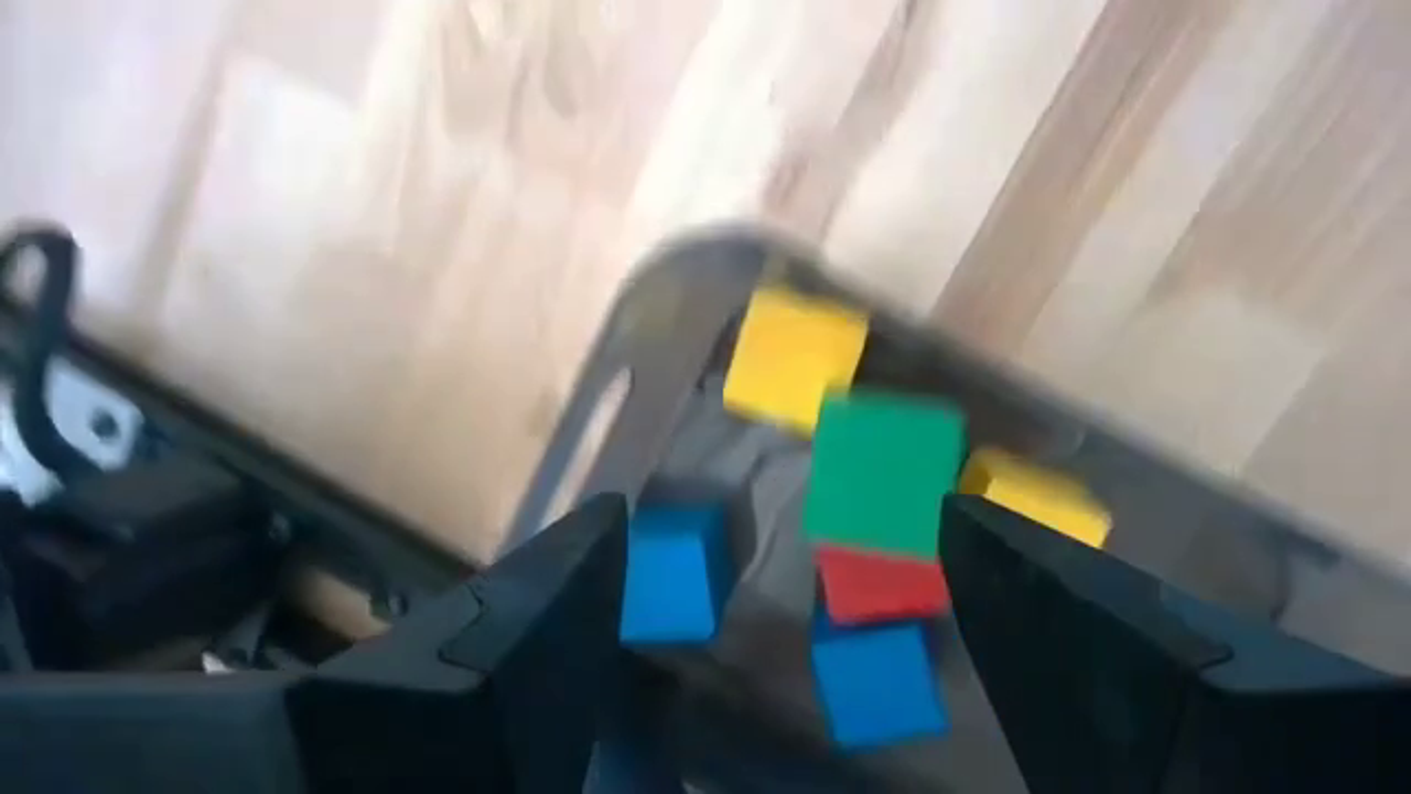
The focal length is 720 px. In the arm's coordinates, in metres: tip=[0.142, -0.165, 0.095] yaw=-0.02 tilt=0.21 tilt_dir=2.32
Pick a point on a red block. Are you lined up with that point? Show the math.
Red block: pixel (885, 587)
Going straight down, the gripper lands at: (796, 423)
Offset right in the image ~ 0.023 m
Offset up in the image ~ -0.041 m
Image right, in the arm's axes = (cos(yaw), sin(yaw)) = (cos(-0.02), sin(-0.02)) = (1.000, -0.020)
Image up, in the arm's axes = (-sin(yaw), cos(yaw)) = (0.020, 1.000)
Move = offset right * image right + offset up * image up = 0.023 * (1.000, -0.020) + (-0.041) * (0.020, 1.000) = (0.022, -0.041) m
Goal = tip + move = (0.142, -0.165) + (0.022, -0.041) = (0.164, -0.206) m
Length of the move = sqrt(0.022**2 + (-0.041)**2) = 0.047 m
Lined up (within 0.02 m)? 0.047 >= 0.02, so no
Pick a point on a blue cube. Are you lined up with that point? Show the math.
Blue cube: pixel (677, 585)
Going straight down, the gripper lands at: (796, 423)
Offset right in the image ~ -0.031 m
Offset up in the image ~ -0.047 m
Image right, in the arm's axes = (cos(yaw), sin(yaw)) = (cos(-0.02), sin(-0.02)) = (1.000, -0.020)
Image up, in the arm's axes = (-sin(yaw), cos(yaw)) = (0.020, 1.000)
Move = offset right * image right + offset up * image up = -0.031 * (1.000, -0.020) + (-0.047) * (0.020, 1.000) = (-0.032, -0.046) m
Goal = tip + move = (0.142, -0.165) + (-0.032, -0.046) = (0.110, -0.211) m
Length of the move = sqrt((-0.032)**2 + (-0.046)**2) = 0.056 m
Lined up (within 0.02 m)? 0.056 >= 0.02, so no
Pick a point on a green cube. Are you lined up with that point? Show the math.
Green cube: pixel (889, 437)
Going straight down, the gripper lands at: (796, 423)
Offset right in the image ~ 0.021 m
Offset up in the image ~ 0.002 m
Image right, in the arm's axes = (cos(yaw), sin(yaw)) = (cos(-0.02), sin(-0.02)) = (1.000, -0.020)
Image up, in the arm's axes = (-sin(yaw), cos(yaw)) = (0.020, 1.000)
Move = offset right * image right + offset up * image up = 0.021 * (1.000, -0.020) + 0.002 * (0.020, 1.000) = (0.021, 0.002) m
Goal = tip + move = (0.142, -0.165) + (0.021, 0.002) = (0.163, -0.163) m
Length of the move = sqrt(0.021**2 + 0.002**2) = 0.021 m
Lined up (within 0.02 m)? 0.021 >= 0.02, so no
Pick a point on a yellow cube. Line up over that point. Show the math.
Yellow cube: pixel (801, 331)
Going straight down, the gripper lands at: (796, 423)
Offset right in the image ~ 0.001 m
Offset up in the image ~ 0.023 m
Image right, in the arm's axes = (cos(yaw), sin(yaw)) = (cos(-0.02), sin(-0.02)) = (1.000, -0.020)
Image up, in the arm's axes = (-sin(yaw), cos(yaw)) = (0.020, 1.000)
Move = offset right * image right + offset up * image up = 0.001 * (1.000, -0.020) + 0.023 * (0.020, 1.000) = (0.001, 0.023) m
Goal = tip + move = (0.142, -0.165) + (0.001, 0.023) = (0.143, -0.142) m
Length of the move = sqrt(0.001**2 + 0.023**2) = 0.023 m
Lined up to begin with (within 0.02 m)? 0.023 >= 0.02, so no
